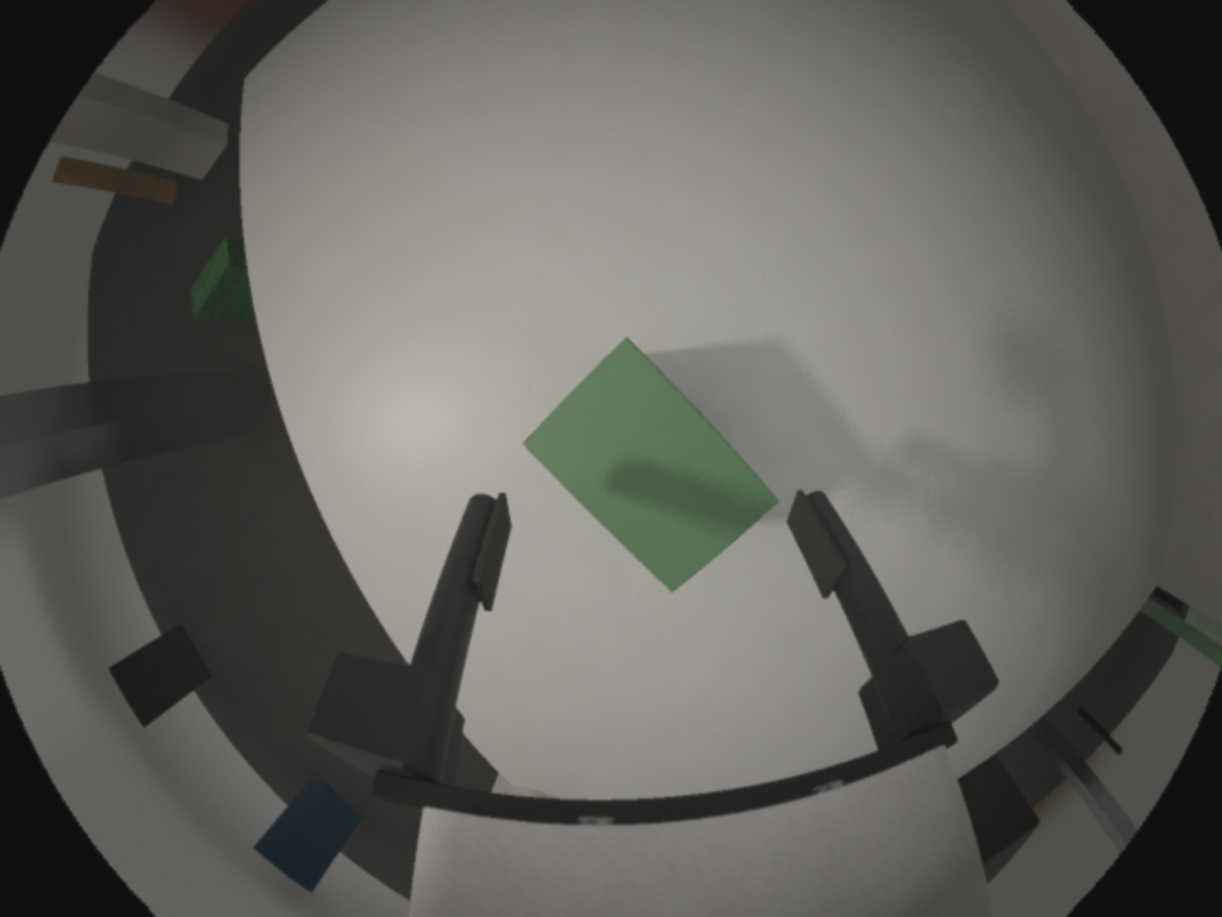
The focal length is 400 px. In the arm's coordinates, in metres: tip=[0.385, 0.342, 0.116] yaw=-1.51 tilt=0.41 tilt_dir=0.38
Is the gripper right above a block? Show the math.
Block: pixel (650, 467)
Where the gripper would land: (656, 484)
Gap right in the picture: about -0.003 m
Gap up in the picture: about 0.006 m
Picture right, in the arm's axes = (cos(yaw), sin(yaw)) = (cos(-1.51), sin(-1.51)) = (0.061, -0.998)
Picture up, in the arm's axes = (-sin(yaw), cos(yaw)) = (0.998, 0.061)
Move = gap right * picture right + gap up * picture up = -0.003 * (0.061, -0.998) + 0.006 * (0.998, 0.061) = (0.006, 0.003) m
New position = tip + move = (0.385, 0.342) + (0.006, 0.003) = (0.391, 0.345) m
Length of the move = sqrt(0.006^2 + 0.003^2) = 0.007 m
Lined up (within 0.02 m)? 0.007 < 0.02, so yes
